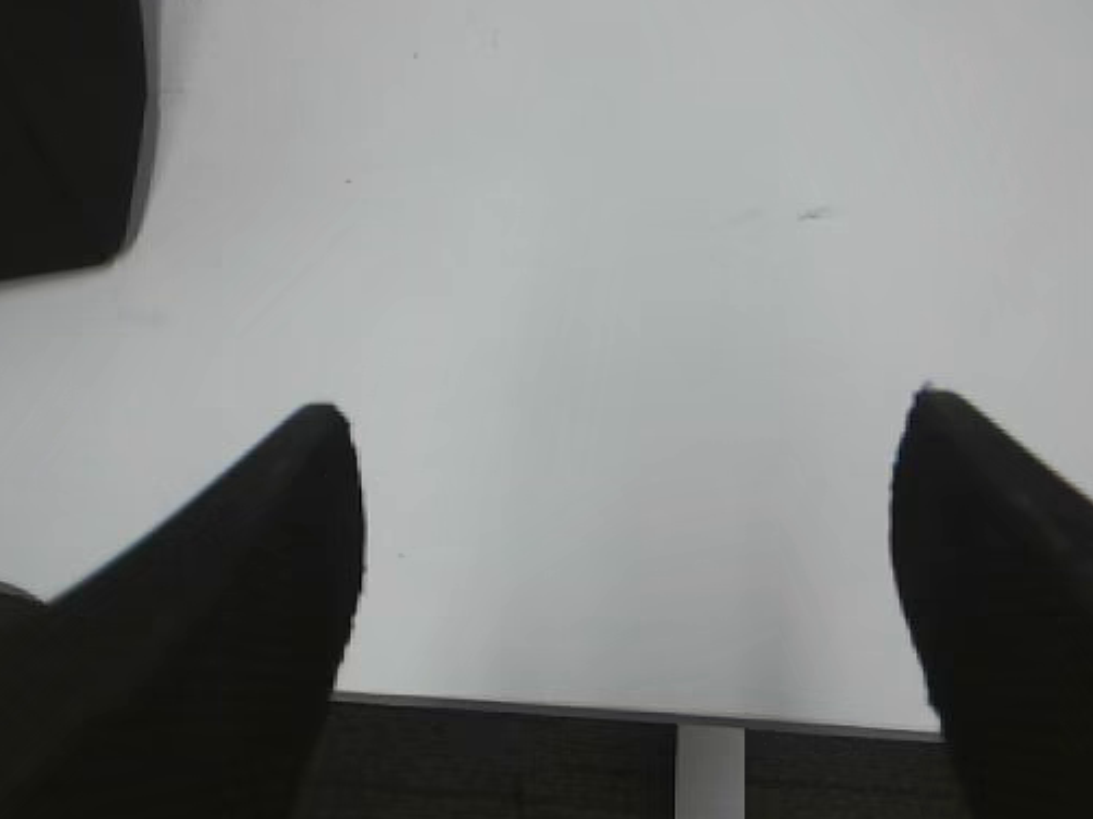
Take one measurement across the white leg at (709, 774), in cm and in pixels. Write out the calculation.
Actual span ~ 5.8 cm
Endpoints: (676, 774), (743, 774)
Span in pixels = 743 - 676 = 67 px
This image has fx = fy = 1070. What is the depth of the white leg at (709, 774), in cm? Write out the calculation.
Distance from the camera = focal length * actual span / span in pixels = 1070 * 5.8 / 67 = 92.6 cm
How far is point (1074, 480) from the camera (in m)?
0.344
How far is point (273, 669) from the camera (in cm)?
9.4
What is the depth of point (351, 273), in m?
0.359
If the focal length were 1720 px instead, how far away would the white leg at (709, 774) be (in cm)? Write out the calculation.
Distance from the camera = focal length * actual span / span in pixels = 1720 * 5.8 / 67 = 148.9 cm
